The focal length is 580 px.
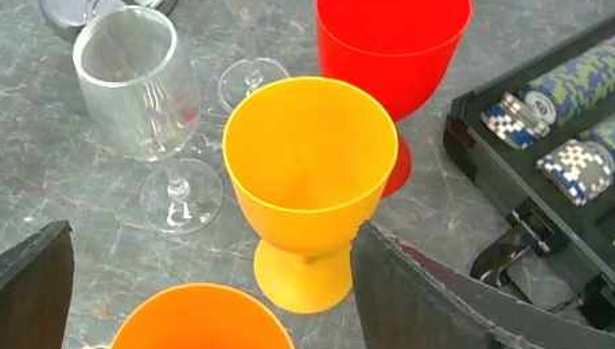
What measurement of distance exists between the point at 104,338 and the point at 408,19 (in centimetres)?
30.0

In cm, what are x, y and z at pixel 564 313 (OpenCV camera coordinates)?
(16.0, 8.8, 39.8)

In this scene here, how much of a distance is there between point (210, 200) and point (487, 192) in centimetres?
20.8

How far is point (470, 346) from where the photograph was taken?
8.5 cm

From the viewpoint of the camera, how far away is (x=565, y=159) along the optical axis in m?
0.405

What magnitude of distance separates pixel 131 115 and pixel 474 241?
0.267 m

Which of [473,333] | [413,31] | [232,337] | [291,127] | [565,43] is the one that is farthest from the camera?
[565,43]

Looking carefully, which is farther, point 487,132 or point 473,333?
point 487,132

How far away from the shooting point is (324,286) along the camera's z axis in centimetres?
42.0

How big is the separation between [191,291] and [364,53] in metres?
0.156

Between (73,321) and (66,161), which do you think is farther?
(66,161)

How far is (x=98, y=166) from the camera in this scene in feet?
1.550

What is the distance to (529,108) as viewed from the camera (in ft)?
1.478

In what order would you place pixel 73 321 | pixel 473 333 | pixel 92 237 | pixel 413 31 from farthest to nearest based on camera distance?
pixel 92 237, pixel 73 321, pixel 413 31, pixel 473 333

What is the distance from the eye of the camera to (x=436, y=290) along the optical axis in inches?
3.94

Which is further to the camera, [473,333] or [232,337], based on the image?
[232,337]

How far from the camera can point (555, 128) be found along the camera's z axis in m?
0.436

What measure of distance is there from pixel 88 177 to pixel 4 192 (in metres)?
0.073

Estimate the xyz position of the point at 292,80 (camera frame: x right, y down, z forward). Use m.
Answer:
(-0.009, -0.050, 0.309)

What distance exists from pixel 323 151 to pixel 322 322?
132mm

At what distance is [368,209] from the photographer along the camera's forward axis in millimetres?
292

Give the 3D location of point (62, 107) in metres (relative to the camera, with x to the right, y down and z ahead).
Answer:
(-0.224, -0.062, 0.504)

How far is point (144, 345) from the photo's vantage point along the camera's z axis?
257 millimetres
